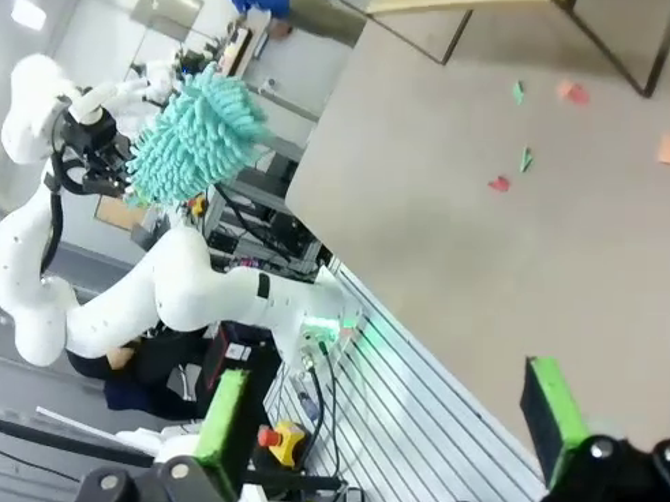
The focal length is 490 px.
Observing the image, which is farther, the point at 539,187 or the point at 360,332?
the point at 360,332

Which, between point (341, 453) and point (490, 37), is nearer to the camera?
point (490, 37)

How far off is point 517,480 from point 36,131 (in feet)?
2.796

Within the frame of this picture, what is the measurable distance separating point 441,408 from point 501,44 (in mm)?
562

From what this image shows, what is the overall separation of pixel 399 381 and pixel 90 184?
1.976 ft

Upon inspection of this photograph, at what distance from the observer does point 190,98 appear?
0.461 m

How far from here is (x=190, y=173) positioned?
0.535 meters

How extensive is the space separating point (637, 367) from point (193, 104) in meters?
0.482

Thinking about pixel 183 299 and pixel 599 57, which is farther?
pixel 183 299

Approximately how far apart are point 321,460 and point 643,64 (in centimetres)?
89.9

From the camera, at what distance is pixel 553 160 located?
0.507 meters

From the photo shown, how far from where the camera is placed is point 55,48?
4330 millimetres

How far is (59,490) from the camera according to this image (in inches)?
113.20

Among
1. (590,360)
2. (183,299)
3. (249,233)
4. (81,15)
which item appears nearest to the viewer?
(590,360)

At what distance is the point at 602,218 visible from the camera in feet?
1.420

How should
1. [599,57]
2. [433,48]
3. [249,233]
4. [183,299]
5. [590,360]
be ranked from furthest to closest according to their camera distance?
[249,233], [183,299], [433,48], [599,57], [590,360]

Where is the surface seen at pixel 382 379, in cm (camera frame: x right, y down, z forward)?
(8.6, 23.7, 87.6)

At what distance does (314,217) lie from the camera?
991mm

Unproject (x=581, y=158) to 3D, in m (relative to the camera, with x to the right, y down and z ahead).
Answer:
(0.263, -0.098, 0.471)

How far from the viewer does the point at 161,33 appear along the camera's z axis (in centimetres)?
458.0

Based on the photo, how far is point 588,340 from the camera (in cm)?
41.1

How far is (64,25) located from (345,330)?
5027 mm

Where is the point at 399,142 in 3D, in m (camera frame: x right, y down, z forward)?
(0.106, -0.181, 0.798)
